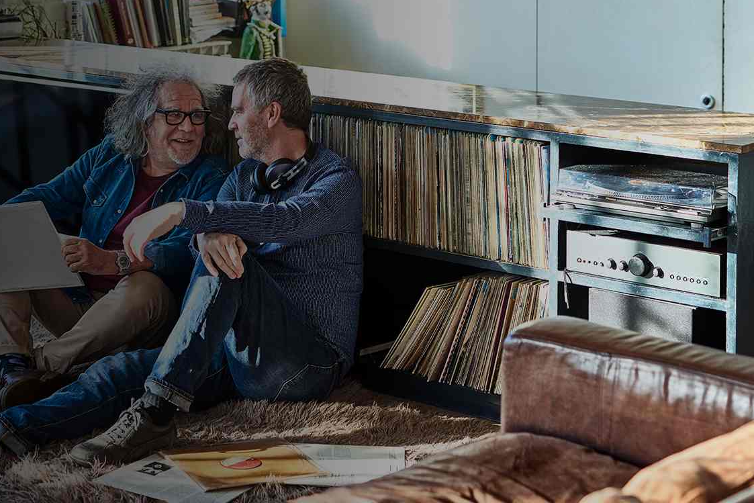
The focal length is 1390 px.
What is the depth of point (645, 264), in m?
2.926
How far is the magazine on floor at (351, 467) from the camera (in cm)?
299.8
